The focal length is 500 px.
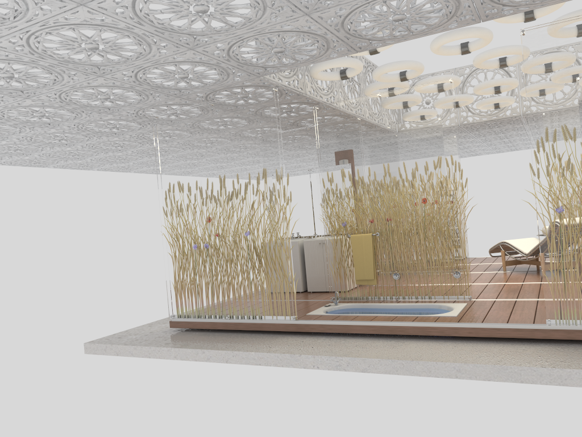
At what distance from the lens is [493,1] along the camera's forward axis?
4.22 metres

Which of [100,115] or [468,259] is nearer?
[468,259]

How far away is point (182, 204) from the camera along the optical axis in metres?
6.25

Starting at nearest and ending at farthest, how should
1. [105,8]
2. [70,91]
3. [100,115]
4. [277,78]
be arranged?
[105,8] → [70,91] → [277,78] → [100,115]

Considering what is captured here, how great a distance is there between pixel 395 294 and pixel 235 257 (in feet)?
6.79

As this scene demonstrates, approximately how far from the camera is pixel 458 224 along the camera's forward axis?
19.5 ft

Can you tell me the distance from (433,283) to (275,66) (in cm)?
314

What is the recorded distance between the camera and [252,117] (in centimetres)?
574

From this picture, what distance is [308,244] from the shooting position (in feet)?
25.0

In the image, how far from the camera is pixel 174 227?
6327mm

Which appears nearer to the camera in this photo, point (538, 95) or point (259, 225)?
point (538, 95)

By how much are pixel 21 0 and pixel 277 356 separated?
3.63 metres

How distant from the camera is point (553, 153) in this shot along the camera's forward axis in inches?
171

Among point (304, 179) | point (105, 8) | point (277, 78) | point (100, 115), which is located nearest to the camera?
point (105, 8)

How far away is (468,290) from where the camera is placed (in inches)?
232

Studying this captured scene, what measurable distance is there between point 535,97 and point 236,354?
370cm

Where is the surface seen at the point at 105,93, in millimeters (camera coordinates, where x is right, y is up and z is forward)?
(-2182, 1471, 5944)

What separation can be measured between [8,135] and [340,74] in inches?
201

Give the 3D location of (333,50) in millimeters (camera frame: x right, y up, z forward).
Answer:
(429, 1702, 5109)

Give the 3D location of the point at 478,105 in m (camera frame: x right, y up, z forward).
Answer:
(3.65, 2.19, 9.80)

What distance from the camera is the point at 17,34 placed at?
4066 millimetres

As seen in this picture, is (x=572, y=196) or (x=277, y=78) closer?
(x=572, y=196)

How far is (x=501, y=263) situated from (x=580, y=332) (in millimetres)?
5063
